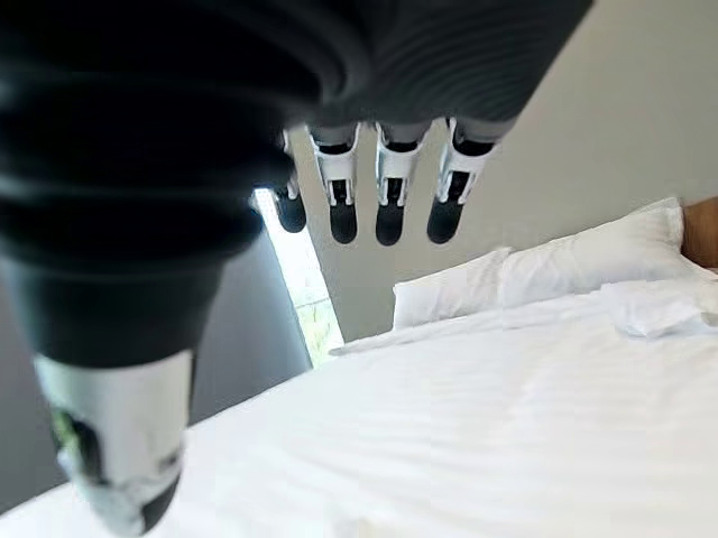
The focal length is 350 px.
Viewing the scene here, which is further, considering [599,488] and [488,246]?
[488,246]

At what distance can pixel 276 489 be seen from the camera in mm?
560

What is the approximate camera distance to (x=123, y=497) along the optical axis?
0.09 metres

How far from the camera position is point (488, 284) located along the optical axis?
1.30 meters

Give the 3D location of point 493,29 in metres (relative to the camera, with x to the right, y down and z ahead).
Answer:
(0.030, -0.051, 0.070)

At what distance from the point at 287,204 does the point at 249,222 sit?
108mm

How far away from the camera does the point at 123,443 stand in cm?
7.7

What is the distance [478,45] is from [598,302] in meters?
1.08

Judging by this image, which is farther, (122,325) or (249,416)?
(249,416)

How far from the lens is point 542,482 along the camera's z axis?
0.39 metres

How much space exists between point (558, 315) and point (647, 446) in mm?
674

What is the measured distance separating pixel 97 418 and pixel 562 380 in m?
0.72

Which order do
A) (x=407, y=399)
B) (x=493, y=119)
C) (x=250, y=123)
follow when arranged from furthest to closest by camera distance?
1. (x=407, y=399)
2. (x=493, y=119)
3. (x=250, y=123)

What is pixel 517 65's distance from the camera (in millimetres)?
79

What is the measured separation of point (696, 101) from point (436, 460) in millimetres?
1215

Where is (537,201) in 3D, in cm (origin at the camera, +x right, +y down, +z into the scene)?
(68.9, -29.9, 125.1)

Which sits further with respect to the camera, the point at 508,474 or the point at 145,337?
the point at 508,474

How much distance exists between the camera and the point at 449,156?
0.14 metres

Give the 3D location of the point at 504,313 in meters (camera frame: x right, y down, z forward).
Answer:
(0.505, 0.085, 1.104)

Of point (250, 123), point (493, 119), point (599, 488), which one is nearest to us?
point (250, 123)

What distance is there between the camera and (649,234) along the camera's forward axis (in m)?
1.03

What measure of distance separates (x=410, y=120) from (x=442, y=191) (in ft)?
0.24

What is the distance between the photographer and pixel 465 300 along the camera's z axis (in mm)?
1339
